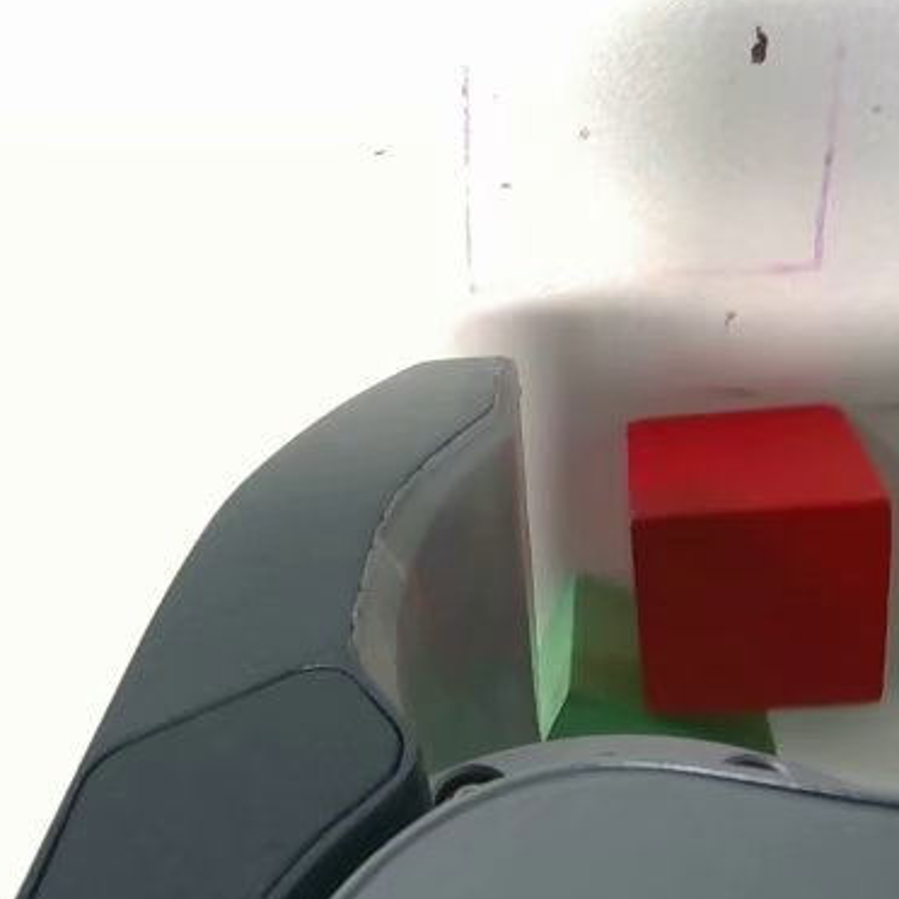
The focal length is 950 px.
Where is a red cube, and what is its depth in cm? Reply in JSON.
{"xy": [762, 530], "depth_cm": 14.0}
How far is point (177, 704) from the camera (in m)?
0.074
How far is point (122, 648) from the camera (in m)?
0.222
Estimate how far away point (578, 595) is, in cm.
19.8
